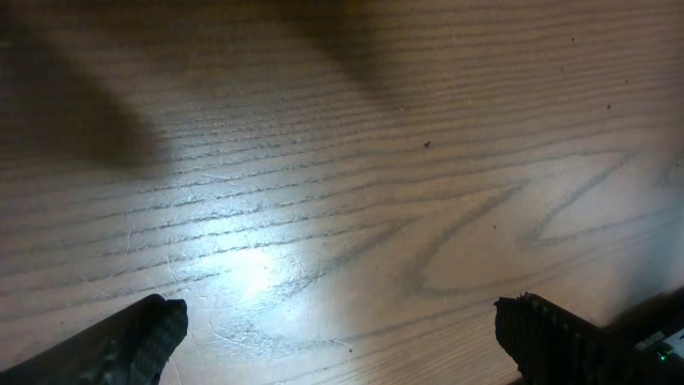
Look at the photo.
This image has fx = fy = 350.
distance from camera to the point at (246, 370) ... 179 millimetres.
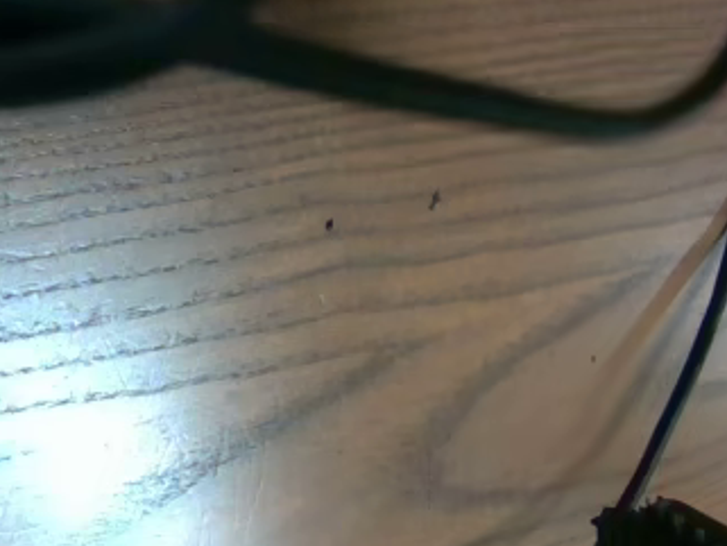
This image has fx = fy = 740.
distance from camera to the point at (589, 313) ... 216 millimetres.
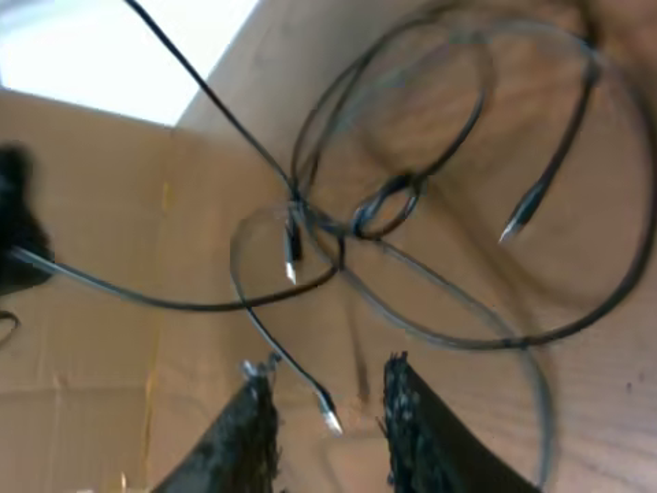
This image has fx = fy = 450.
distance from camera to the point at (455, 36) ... 298 millimetres.
